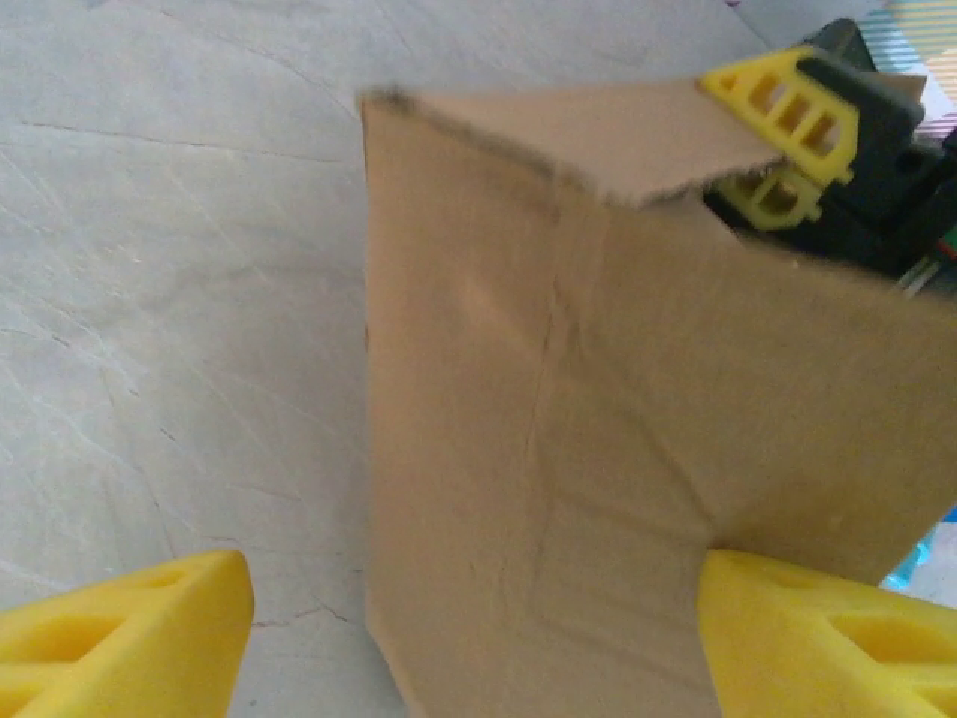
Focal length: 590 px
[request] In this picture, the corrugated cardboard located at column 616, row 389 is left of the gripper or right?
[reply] right
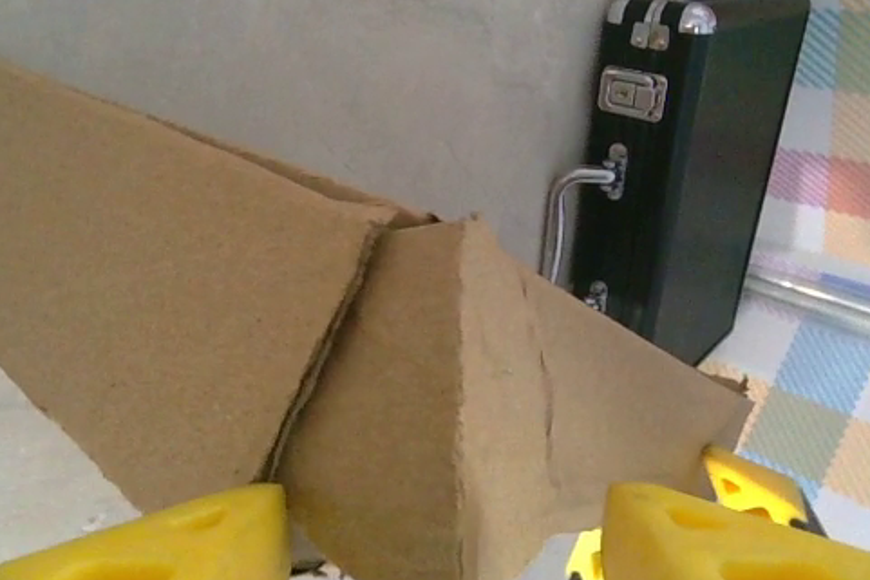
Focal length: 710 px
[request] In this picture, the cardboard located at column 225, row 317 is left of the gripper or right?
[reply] left
